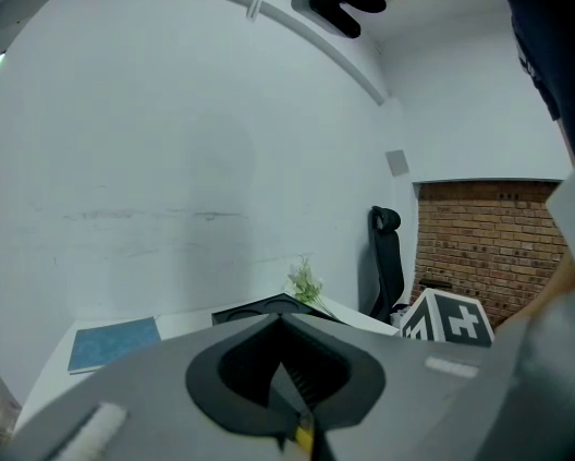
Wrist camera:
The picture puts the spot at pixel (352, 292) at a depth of 89.8 cm.
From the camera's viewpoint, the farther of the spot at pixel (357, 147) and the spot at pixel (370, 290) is the spot at pixel (370, 290).
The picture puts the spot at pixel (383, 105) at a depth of 119.4 cm.
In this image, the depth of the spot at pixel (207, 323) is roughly 36.7 cm.
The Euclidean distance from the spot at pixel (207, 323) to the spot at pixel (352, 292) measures 80.5 cm.
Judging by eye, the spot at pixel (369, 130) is 100.4 cm from the camera.
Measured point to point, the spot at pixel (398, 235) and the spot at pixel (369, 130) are 77.9 cm apart.
